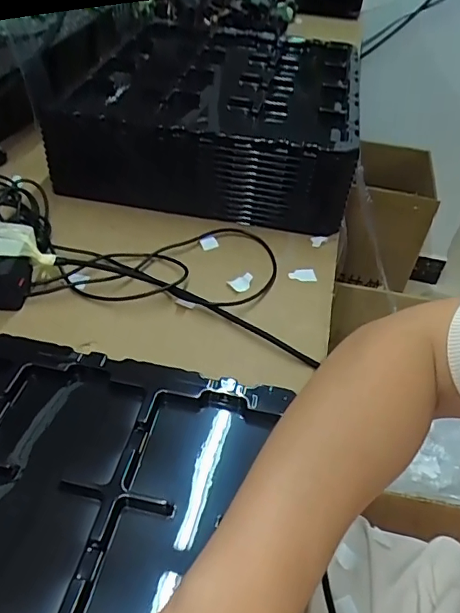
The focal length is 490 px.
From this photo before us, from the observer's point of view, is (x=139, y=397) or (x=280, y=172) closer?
(x=139, y=397)

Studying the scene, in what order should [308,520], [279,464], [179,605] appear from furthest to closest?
1. [279,464]
2. [308,520]
3. [179,605]

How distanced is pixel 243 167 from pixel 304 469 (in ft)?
1.103

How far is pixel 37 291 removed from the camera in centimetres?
45.2

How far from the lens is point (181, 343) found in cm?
44.6

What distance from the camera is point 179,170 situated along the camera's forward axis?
0.530m

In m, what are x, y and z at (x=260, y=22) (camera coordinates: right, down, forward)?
(0.063, -0.588, 1.018)

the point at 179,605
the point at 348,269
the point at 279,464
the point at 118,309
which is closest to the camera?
the point at 179,605

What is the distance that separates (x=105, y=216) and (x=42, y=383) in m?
0.231

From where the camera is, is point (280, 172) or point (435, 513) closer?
point (280, 172)

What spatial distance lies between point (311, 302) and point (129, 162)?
0.251 m

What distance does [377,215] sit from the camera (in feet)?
3.687

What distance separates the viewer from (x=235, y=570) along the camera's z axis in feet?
0.711

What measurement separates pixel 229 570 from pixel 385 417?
12.8cm

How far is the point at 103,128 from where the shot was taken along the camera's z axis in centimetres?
51.3

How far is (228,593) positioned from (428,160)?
1529mm

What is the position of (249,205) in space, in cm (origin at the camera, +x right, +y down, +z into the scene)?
(2.2, -11.2, 54.3)

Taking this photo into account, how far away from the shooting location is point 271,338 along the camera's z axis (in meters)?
0.425

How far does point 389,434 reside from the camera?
0.936 ft

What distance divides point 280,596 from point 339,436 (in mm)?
95

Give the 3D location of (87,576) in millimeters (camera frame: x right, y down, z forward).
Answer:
(-80, 153, 277)

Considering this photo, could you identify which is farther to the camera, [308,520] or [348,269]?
[348,269]

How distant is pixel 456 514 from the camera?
2.064 feet
